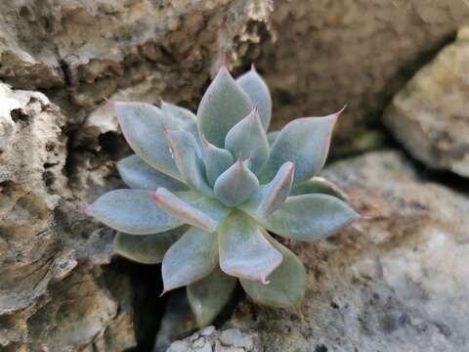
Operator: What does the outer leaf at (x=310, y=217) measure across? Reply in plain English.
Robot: The breadth of the outer leaf at (x=310, y=217) is about 17 mm.
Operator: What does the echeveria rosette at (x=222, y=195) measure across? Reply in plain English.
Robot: The breadth of the echeveria rosette at (x=222, y=195) is about 90 mm.
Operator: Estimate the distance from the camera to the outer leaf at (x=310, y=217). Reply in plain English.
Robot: The outer leaf at (x=310, y=217) has a depth from the camera of 275 mm.
